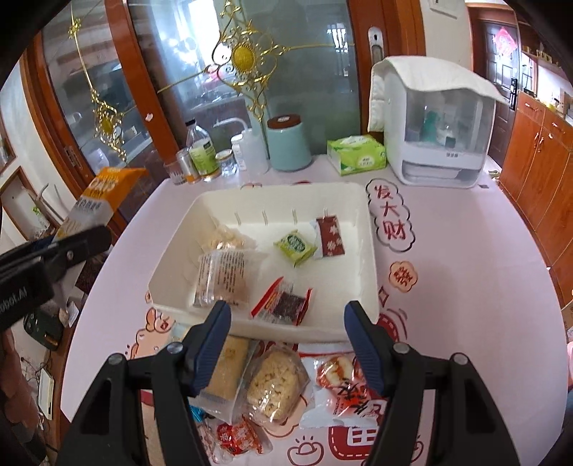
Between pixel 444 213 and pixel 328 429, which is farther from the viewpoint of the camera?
pixel 444 213

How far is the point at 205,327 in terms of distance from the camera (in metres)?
0.090

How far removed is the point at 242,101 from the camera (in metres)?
0.521

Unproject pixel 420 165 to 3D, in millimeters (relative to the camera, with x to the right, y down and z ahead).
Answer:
(294, -179, 393)

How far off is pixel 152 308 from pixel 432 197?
0.637m

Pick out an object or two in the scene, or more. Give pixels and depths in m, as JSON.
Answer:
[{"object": "white appliance", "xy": [440, 143], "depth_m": 0.341}, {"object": "green packet", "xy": [295, 247], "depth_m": 0.366}, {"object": "red-striped packet", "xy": [282, 305], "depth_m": 0.300}, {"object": "red-and-white packet", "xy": [336, 373], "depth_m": 0.203}, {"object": "yellow bar", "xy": [227, 369], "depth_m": 0.236}, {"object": "teal canister", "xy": [288, 143], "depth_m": 0.495}]

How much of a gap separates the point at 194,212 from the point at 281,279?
0.211 meters

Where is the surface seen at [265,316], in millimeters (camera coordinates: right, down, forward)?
(-32, 101, 306)

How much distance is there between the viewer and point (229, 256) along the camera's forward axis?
1.109ft

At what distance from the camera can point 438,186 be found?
42.7cm

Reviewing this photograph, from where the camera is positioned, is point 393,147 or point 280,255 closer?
point 280,255

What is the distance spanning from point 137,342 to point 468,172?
31.97 inches

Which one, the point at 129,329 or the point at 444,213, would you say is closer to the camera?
the point at 129,329

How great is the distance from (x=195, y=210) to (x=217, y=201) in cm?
4.7

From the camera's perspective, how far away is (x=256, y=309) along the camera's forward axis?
32.4 centimetres

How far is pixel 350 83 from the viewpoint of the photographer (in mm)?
450

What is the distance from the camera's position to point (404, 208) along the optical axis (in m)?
0.403

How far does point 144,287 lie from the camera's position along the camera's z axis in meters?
0.394
